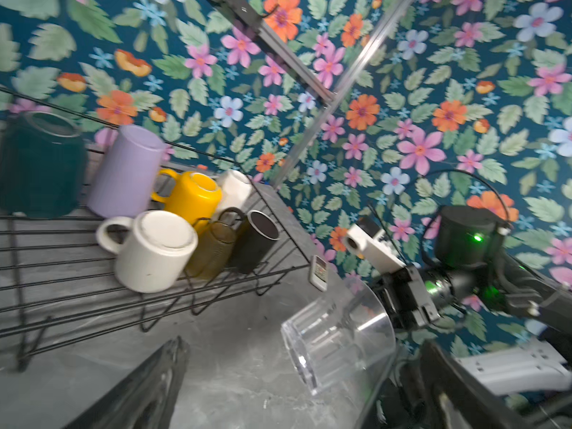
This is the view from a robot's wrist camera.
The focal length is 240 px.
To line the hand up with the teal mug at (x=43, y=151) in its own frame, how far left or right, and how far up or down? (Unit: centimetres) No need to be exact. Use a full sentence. Aligning the claw with the teal mug at (x=43, y=151) in the tool frame takes 30 centimetres left and 3 centimetres up.
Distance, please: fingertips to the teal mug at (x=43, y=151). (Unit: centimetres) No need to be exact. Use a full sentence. From the end effector fingertips to the teal mug at (x=43, y=151) it is 37 centimetres.
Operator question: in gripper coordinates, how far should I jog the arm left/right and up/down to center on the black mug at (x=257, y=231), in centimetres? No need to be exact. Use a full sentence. The sideways and vertical offset from the gripper's axis to the black mug at (x=257, y=231) is 8 centimetres left and 13 centimetres down.
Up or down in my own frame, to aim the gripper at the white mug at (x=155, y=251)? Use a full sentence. For pointing at the white mug at (x=155, y=251), the required vertical shift in the gripper frame is down.
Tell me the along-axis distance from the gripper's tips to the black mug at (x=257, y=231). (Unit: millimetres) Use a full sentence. Projected onto the approach axis, the distance from the fingertips to the black mug at (x=257, y=231) comes to 327 millimetres.
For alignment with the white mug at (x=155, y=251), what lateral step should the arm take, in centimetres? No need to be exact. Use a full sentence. The left/right gap between the gripper fingers and the white mug at (x=155, y=251) measures 18 centimetres left.
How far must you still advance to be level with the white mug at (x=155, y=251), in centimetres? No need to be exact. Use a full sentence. The approach depth from the fingertips to the white mug at (x=155, y=251) is about 19 centimetres.
